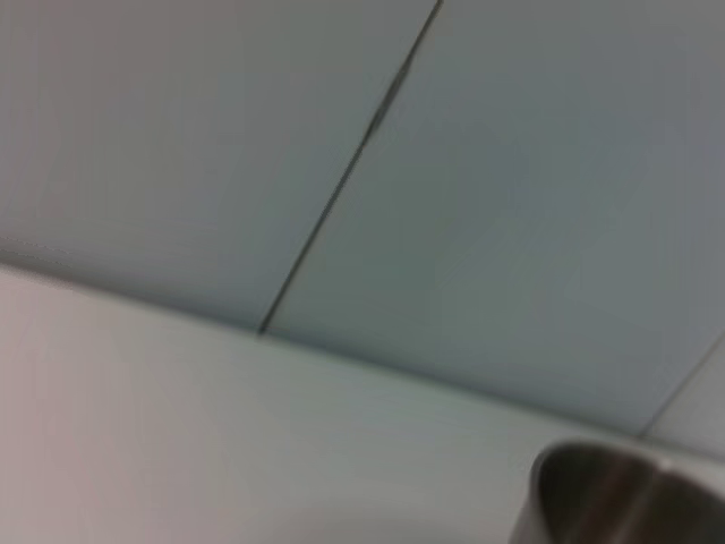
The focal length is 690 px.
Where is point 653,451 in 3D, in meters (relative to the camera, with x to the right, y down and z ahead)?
(0.281, 0.167, 0.656)

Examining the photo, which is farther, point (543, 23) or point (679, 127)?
point (679, 127)

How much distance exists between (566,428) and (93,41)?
1.541 ft

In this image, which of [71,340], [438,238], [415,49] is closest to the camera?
[71,340]

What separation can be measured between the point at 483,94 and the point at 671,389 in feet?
1.172

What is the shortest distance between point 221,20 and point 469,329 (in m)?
0.285

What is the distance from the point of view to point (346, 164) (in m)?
0.433

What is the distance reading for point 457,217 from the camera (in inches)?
18.69

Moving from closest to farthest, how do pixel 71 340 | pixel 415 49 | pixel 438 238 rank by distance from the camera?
1. pixel 71 340
2. pixel 415 49
3. pixel 438 238

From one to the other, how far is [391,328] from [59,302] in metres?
0.226

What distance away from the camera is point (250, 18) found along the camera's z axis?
375 mm

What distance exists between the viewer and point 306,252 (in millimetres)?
456

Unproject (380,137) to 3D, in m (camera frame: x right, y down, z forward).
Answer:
(0.016, -0.086, 0.430)

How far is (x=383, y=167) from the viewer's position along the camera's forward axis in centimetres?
44.1

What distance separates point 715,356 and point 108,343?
0.522 meters

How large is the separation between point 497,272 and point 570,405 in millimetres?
170

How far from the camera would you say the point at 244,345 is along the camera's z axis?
0.451 metres

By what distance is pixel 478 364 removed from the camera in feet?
1.801

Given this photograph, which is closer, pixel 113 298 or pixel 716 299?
pixel 113 298

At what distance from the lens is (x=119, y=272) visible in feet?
1.400

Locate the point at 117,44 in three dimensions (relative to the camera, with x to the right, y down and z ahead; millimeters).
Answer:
(-124, -120, 363)

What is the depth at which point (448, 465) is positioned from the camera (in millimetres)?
440

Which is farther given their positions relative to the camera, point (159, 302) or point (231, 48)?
point (159, 302)
